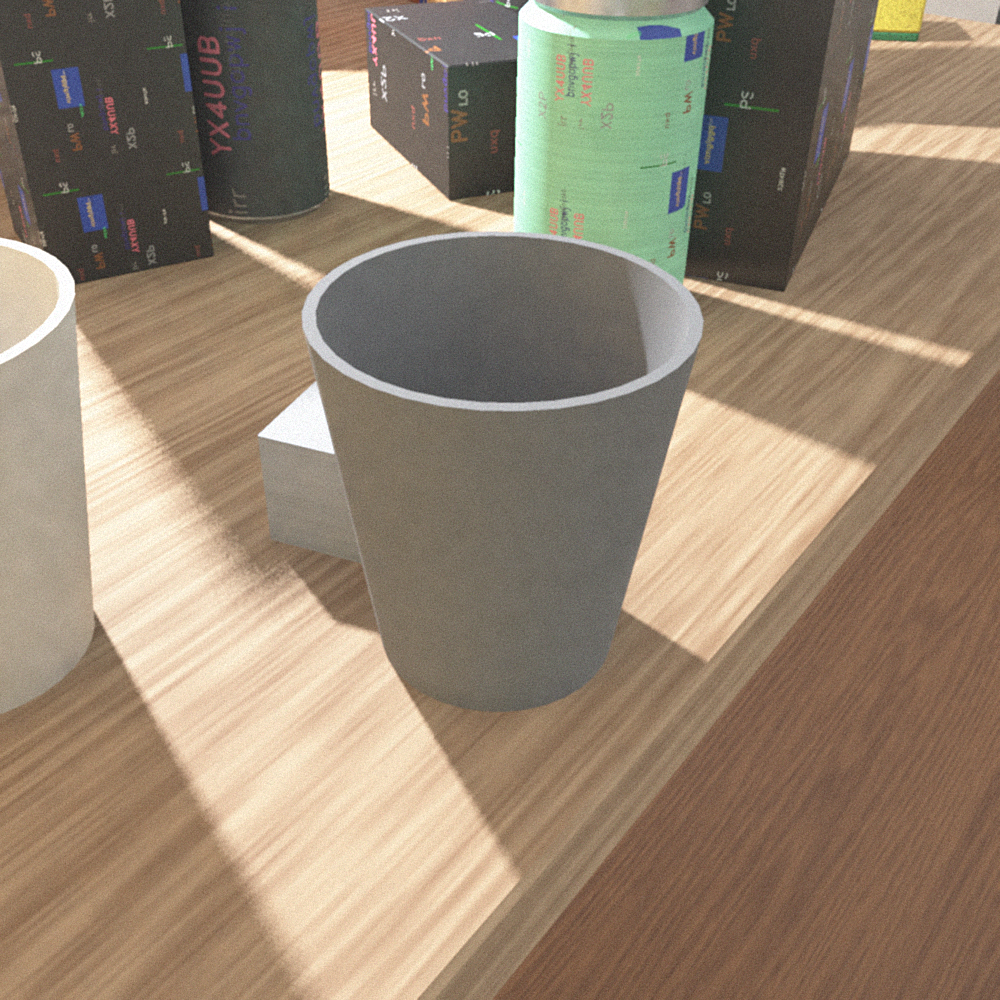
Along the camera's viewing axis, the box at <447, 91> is 0.54 m out.
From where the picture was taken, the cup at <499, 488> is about 0.24 m away.
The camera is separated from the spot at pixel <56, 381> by 0.25 m.
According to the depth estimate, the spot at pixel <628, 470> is 0.25 m from the camera.
